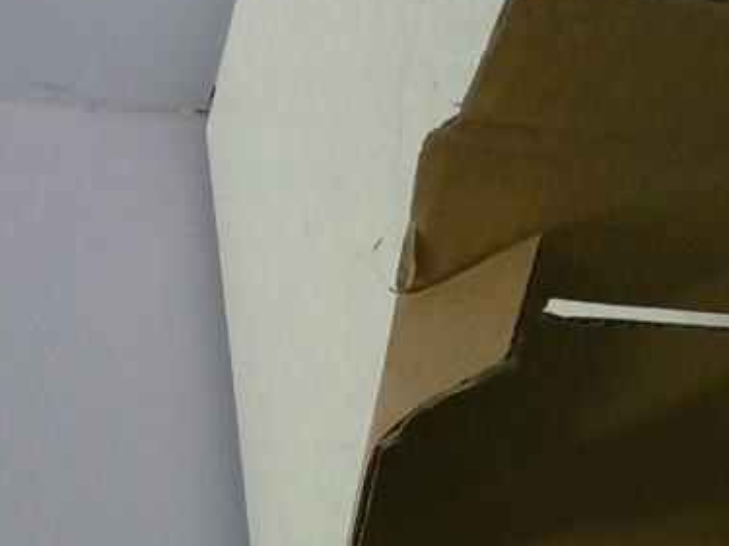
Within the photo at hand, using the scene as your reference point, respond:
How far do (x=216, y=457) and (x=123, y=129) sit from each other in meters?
0.38

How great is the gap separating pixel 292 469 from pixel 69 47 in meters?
0.49

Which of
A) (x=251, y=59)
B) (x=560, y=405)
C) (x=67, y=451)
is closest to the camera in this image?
(x=560, y=405)

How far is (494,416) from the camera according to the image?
129 mm

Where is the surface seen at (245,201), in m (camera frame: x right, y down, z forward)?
(-0.103, -0.062, 0.666)

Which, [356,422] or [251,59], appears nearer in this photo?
[356,422]

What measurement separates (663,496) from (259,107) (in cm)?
51.7

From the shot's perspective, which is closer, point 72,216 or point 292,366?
point 292,366

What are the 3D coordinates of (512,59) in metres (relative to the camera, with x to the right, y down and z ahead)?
(0.016, -0.023, 0.083)

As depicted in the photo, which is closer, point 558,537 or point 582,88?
point 582,88

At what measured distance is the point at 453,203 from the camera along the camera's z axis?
96 mm

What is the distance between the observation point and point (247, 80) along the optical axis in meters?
0.66

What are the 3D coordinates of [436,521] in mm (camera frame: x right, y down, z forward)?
(14, 49, 150)

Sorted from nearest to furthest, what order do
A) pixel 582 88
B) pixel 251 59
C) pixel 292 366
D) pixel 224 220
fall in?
1. pixel 582 88
2. pixel 292 366
3. pixel 251 59
4. pixel 224 220

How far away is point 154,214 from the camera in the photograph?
82.0cm

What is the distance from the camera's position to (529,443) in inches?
5.28

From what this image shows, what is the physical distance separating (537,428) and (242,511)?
0.64 meters

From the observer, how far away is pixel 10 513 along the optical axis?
65.6 cm

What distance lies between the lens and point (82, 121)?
2.749ft

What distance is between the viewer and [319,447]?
0.47m

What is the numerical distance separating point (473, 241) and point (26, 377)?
0.70 m

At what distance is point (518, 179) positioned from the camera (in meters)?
0.09

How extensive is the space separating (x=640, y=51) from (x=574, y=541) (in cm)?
10.8
